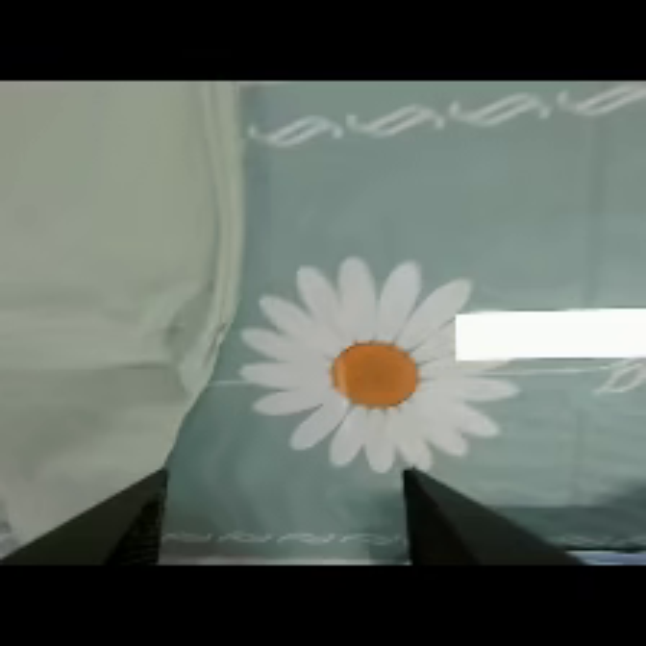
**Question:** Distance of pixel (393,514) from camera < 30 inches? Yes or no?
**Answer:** Yes

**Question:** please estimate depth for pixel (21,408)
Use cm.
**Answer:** Approx. 33.4 centimeters

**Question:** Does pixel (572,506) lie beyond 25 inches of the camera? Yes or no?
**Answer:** No

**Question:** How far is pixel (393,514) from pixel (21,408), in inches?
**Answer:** Approx. 7.9 inches

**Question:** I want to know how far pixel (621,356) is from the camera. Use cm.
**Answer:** Approx. 28.0 centimeters

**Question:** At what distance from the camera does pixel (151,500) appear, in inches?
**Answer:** Approx. 6.8 inches

